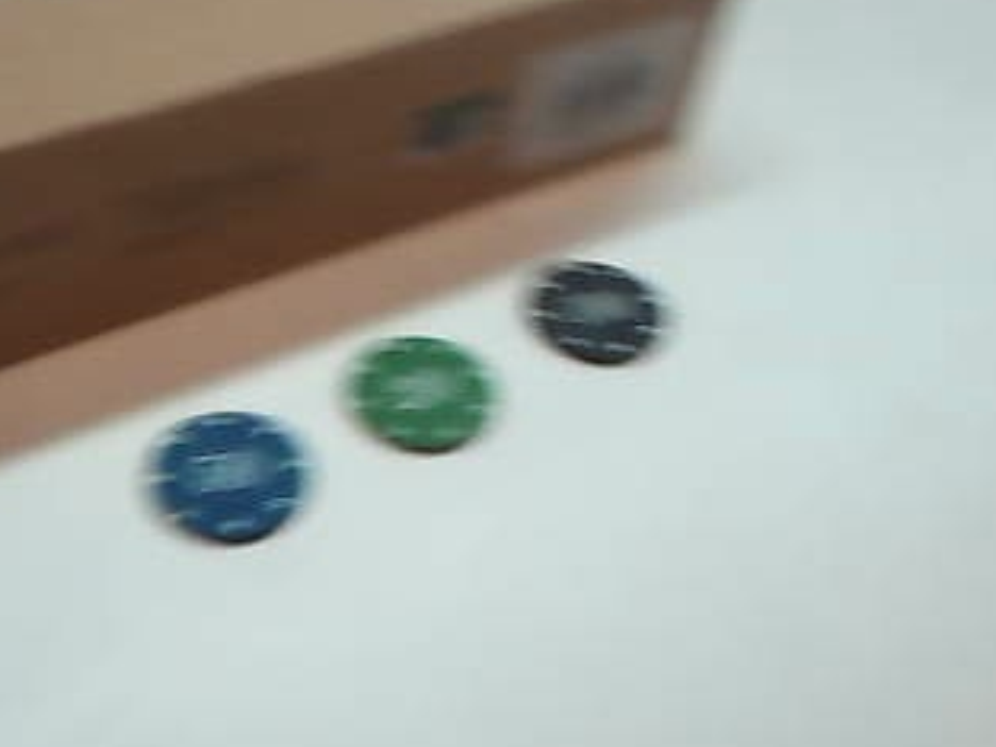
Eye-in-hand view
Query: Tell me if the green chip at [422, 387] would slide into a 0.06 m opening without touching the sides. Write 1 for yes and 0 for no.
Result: 1
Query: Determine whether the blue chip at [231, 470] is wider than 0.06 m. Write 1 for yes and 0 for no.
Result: 0
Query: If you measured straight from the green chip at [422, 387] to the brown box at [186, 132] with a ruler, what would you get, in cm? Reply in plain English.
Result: Straight-line distance, the green chip at [422, 387] to the brown box at [186, 132]: 8.8 cm.
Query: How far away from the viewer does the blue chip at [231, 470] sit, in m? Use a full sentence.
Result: From the viewpoint of this photo, the blue chip at [231, 470] is 0.342 m away.
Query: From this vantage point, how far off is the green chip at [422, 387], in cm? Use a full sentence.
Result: Looking through the camera, the green chip at [422, 387] is about 36.8 cm away.
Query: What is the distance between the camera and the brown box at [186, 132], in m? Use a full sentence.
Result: The brown box at [186, 132] lies at roughly 0.345 m from the camera.
